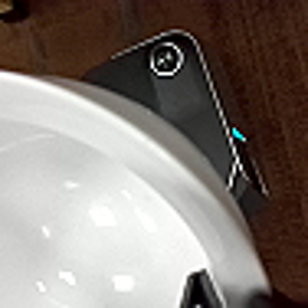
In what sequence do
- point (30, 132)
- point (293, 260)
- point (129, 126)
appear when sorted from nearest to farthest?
point (129, 126), point (30, 132), point (293, 260)

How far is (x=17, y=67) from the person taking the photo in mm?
988

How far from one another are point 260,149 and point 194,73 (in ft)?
0.904

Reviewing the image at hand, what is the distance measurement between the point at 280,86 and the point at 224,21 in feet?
0.721

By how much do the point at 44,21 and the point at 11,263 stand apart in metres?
0.950

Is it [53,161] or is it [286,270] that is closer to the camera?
[53,161]

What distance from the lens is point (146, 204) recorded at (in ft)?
0.502

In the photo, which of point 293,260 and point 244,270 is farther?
point 293,260

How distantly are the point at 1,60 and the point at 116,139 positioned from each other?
1.066 meters

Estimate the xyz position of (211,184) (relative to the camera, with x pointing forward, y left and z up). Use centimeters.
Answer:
(11.3, -2.2, -1.2)

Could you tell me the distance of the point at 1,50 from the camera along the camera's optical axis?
101.0 cm

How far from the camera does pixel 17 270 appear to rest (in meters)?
0.170

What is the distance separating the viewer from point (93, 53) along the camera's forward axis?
0.889 metres

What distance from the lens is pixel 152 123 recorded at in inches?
4.57

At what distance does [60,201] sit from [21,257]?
39mm

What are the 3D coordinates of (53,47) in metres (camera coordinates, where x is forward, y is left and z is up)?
(0.938, 0.306, 0.329)

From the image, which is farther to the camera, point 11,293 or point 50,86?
point 11,293

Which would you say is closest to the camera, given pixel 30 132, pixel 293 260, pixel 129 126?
pixel 129 126

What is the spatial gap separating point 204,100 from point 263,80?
0.780 feet

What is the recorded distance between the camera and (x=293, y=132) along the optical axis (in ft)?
2.246

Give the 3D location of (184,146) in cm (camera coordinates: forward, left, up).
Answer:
(11.9, -1.3, 0.3)

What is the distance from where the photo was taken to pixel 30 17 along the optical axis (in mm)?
967

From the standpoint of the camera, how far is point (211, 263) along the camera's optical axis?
12.5 cm
